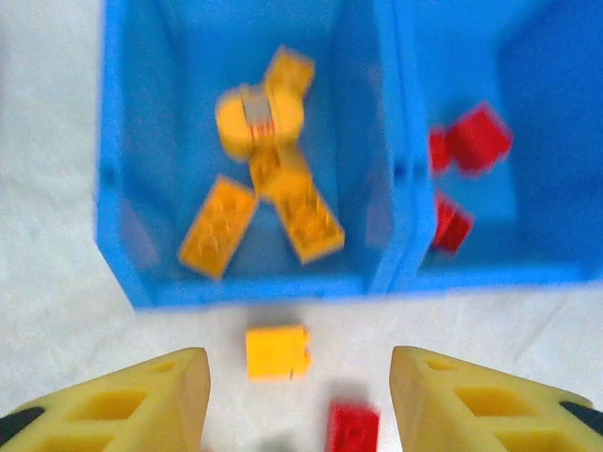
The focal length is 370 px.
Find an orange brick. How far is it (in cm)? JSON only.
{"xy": [278, 351], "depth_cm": 24.6}
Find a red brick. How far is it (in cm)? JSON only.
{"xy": [353, 428], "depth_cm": 25.3}
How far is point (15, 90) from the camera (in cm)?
28.4
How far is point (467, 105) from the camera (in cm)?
31.8
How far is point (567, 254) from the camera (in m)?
0.253
